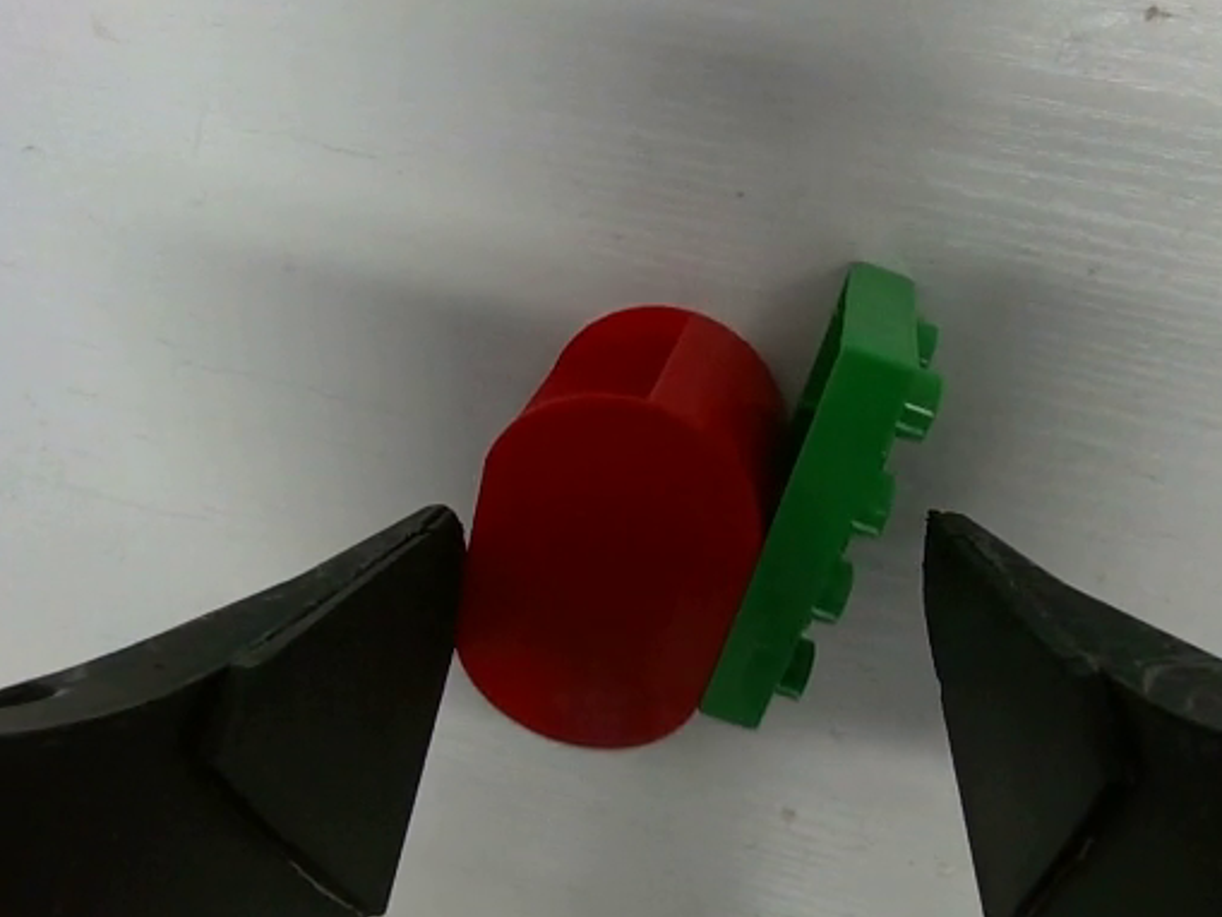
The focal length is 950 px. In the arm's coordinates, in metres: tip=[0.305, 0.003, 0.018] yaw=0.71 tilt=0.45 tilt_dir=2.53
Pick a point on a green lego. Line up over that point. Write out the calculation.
Green lego: pixel (872, 387)
Going straight down, the gripper lands at: (690, 532)
Offset right in the image: about 0.026 m
Offset up in the image: about 0.035 m
Image right, in the arm's axes = (cos(yaw), sin(yaw)) = (cos(0.71), sin(0.71)) = (0.758, 0.652)
Image up, in the arm's axes = (-sin(yaw), cos(yaw)) = (-0.652, 0.758)
Move = offset right * image right + offset up * image up = 0.026 * (0.758, 0.652) + 0.035 * (-0.652, 0.758) = (-0.003, 0.043) m
Target = tip + move = (0.305, 0.003) + (-0.003, 0.043) = (0.302, 0.046) m
Length of the move = sqrt((-0.003)^2 + 0.043^2) = 0.043 m
Lined up to begin with (within 0.02 m)? 0.043 >= 0.02, so no
